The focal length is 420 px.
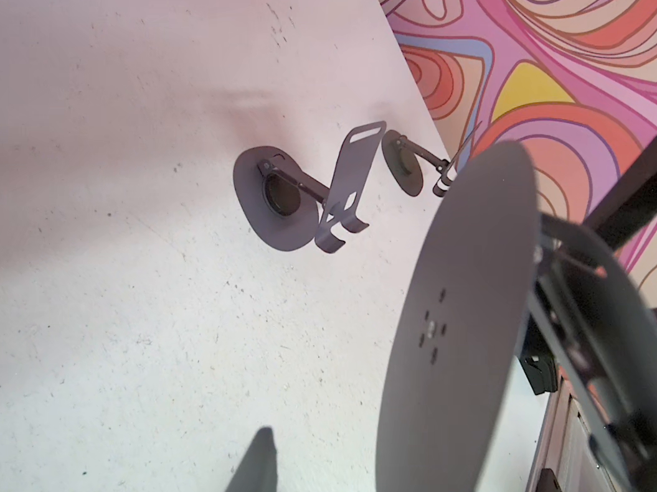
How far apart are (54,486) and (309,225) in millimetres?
222

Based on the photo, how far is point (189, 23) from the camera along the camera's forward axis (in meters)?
0.320

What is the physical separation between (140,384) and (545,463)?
0.518 m

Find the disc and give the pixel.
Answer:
(454, 352)

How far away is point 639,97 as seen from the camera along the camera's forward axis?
1.778 feet

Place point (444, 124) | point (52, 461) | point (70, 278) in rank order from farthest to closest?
1. point (444, 124)
2. point (70, 278)
3. point (52, 461)

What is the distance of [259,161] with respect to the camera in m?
0.322

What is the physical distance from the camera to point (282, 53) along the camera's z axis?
402 millimetres

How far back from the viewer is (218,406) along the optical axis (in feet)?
0.794

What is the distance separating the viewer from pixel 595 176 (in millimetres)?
593

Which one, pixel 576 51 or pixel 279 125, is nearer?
pixel 279 125

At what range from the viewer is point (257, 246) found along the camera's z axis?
0.983ft

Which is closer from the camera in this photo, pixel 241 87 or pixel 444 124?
pixel 241 87

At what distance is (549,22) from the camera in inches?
22.77

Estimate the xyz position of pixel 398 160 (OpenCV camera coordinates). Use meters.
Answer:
(0.086, -0.100, 0.507)

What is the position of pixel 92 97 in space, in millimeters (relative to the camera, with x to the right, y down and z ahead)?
(-139, -83, 241)

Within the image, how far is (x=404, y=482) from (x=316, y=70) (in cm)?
42.0

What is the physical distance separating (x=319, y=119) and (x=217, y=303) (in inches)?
8.81
